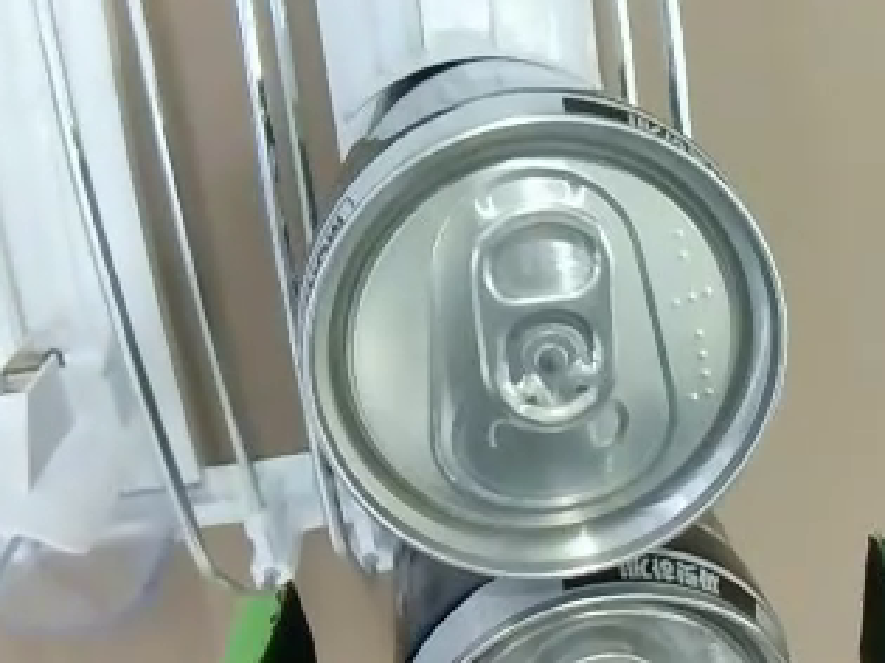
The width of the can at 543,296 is 5.5 centimetres.
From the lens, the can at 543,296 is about 11.0 centimetres away.
